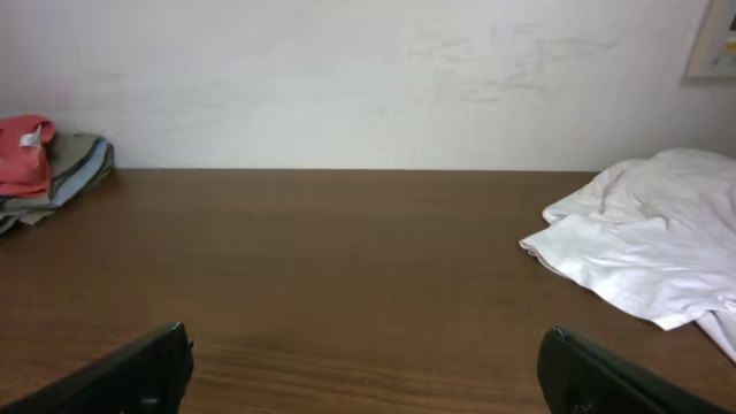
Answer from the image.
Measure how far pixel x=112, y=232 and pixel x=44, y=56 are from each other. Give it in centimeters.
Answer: 38.5 cm
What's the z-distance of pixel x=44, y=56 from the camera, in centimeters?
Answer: 63.8 cm
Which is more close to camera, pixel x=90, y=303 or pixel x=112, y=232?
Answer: Pixel x=90, y=303
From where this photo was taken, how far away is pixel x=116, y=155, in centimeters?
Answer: 71.1 cm
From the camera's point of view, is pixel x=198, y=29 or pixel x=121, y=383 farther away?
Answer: Pixel x=198, y=29
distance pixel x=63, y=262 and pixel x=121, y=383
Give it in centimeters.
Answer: 49.5 cm
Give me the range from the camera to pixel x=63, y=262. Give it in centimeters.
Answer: 44.5 cm
